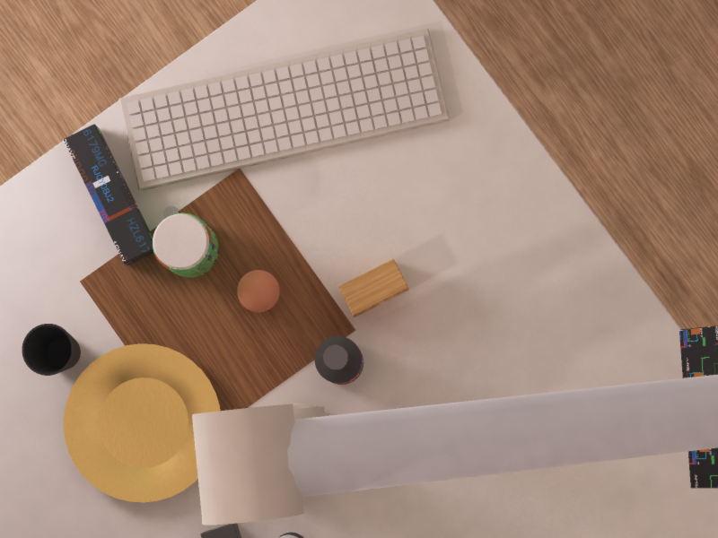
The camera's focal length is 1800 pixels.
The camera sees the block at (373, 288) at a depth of 2.39 m.
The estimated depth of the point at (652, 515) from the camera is 2.40 m.
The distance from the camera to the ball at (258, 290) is 2.38 m.
